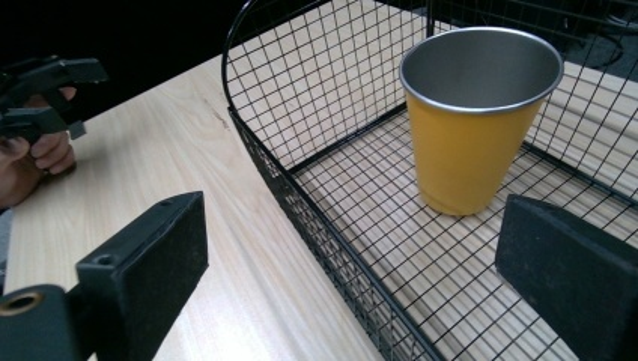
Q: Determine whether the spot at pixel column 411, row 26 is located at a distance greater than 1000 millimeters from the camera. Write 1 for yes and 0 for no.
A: 0
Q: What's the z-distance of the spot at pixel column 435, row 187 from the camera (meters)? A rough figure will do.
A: 0.23
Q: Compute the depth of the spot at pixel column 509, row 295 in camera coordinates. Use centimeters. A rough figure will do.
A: 21
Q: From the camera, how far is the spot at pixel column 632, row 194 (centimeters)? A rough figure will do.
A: 23
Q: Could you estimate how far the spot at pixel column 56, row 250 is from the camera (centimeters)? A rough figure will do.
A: 33
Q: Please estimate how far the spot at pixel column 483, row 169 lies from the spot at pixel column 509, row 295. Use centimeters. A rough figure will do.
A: 9
